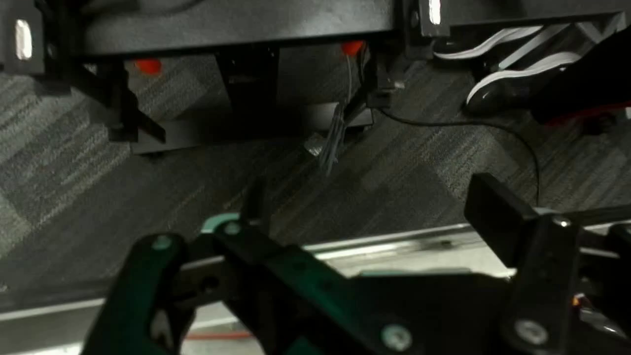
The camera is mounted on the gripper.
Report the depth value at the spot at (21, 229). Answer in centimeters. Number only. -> 109
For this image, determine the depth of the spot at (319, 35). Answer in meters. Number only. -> 0.31
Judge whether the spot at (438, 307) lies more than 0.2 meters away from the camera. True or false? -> false
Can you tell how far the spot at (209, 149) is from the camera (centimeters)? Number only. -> 118
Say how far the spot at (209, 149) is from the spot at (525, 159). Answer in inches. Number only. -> 43
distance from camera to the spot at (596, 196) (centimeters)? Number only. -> 131
